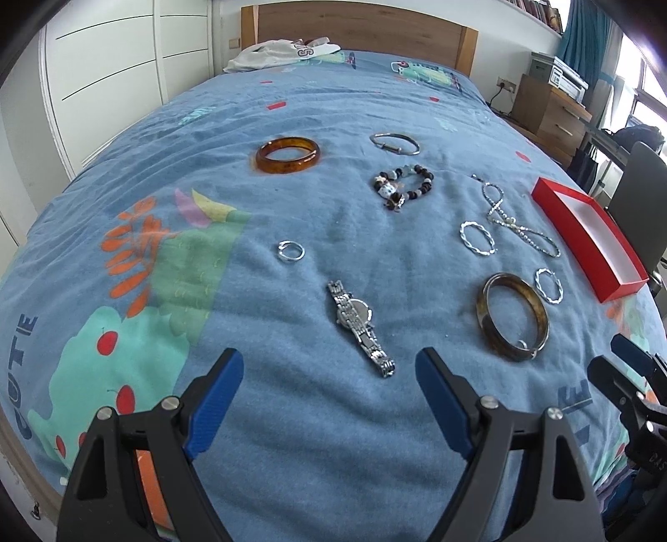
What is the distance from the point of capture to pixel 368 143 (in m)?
0.302

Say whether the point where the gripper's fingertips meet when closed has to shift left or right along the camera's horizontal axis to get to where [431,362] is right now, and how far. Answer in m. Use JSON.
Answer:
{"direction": "right", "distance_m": 0.042}

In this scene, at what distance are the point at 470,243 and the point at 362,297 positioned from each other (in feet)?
0.387

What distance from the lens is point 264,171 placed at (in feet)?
0.822

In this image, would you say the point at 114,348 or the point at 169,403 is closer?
the point at 169,403

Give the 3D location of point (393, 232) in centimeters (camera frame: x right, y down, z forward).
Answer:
(5.3, -4.0, 20.8)

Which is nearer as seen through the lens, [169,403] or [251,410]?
[169,403]

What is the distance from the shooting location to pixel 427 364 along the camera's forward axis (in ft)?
0.329

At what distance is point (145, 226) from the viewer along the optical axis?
201mm

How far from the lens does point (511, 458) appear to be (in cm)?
10.5

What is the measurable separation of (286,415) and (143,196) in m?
0.282

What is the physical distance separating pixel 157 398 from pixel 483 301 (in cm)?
23.3

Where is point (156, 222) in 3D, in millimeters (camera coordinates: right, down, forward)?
(-170, -56, 203)

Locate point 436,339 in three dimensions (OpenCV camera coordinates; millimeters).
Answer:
(69, 39, 155)

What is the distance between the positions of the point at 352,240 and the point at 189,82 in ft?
5.782

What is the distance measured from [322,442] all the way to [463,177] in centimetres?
31.5

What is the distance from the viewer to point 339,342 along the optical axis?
15.2 centimetres

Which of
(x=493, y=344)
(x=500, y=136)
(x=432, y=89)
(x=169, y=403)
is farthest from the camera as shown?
(x=432, y=89)

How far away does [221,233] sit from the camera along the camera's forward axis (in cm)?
19.5

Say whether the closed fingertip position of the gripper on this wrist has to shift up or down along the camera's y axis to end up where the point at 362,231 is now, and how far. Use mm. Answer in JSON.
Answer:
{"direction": "up", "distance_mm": 75}

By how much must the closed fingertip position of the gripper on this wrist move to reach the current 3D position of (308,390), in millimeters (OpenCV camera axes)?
(-12, 25, 2)

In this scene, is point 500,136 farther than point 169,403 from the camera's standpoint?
Yes

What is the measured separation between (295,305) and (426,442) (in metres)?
0.117

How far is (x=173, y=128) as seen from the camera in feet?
1.190

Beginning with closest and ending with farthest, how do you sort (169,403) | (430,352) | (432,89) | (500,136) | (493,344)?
(169,403)
(430,352)
(493,344)
(500,136)
(432,89)

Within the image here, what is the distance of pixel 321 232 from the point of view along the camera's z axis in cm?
20.3

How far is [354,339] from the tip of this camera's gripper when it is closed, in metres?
0.029
